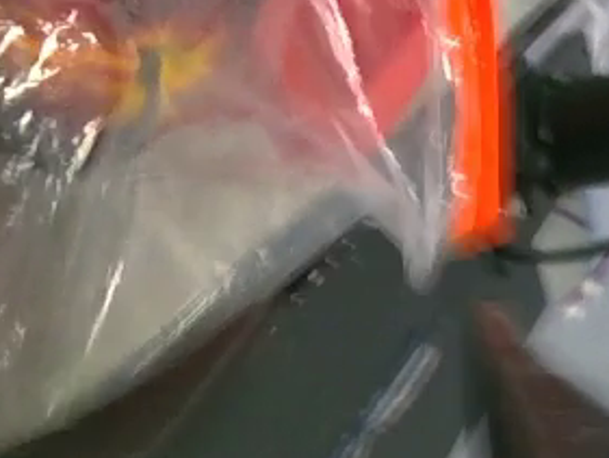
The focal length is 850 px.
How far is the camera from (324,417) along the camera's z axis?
30.4 cm

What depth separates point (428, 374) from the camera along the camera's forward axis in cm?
35.9

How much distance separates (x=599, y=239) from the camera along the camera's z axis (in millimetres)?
533

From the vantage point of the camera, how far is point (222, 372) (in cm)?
10.7

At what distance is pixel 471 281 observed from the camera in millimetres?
395

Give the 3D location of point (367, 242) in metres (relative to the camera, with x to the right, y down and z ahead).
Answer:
(0.025, 0.005, 0.334)

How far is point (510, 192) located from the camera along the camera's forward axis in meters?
0.428

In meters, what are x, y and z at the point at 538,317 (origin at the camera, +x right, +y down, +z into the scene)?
(0.129, 0.049, 0.455)

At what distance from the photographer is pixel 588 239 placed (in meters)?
0.521

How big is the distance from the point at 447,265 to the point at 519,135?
0.096 meters

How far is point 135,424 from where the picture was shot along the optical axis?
0.298 ft

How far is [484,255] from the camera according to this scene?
40.6 cm

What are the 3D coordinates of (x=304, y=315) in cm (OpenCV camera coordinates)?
(0.1, 3.0, 30.2)
